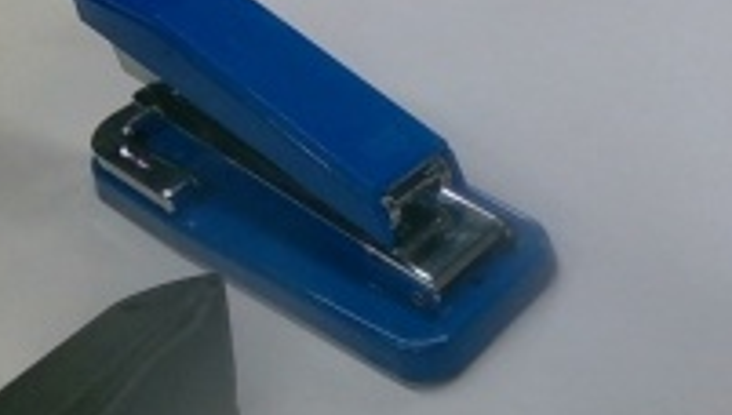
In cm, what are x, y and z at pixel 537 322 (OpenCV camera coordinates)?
(3.8, 2.6, 17.3)

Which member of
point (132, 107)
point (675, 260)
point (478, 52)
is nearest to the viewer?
point (675, 260)

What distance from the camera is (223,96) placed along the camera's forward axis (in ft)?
0.61

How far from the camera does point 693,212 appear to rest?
188mm

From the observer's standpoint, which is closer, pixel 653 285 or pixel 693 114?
pixel 653 285

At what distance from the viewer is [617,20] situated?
26.5 centimetres

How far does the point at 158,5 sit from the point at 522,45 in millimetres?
118

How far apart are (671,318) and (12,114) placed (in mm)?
222

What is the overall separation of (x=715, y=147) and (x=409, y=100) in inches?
3.71

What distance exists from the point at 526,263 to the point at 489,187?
41mm

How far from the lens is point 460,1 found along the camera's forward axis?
292mm

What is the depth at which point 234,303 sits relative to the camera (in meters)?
0.20

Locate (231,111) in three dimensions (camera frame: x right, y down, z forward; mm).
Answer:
(-29, -21, 188)

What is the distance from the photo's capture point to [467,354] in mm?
167

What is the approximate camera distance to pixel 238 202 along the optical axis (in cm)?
20.5

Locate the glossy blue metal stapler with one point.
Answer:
(307, 154)

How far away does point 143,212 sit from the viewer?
22.0 centimetres

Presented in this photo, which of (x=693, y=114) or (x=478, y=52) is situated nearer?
(x=693, y=114)
